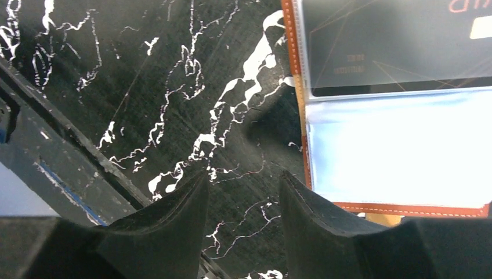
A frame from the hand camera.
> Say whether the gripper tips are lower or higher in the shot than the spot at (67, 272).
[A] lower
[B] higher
[B] higher
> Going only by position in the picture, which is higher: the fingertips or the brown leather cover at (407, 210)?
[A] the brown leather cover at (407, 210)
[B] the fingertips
[B] the fingertips
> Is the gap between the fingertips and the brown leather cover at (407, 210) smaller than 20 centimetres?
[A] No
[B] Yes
[B] Yes
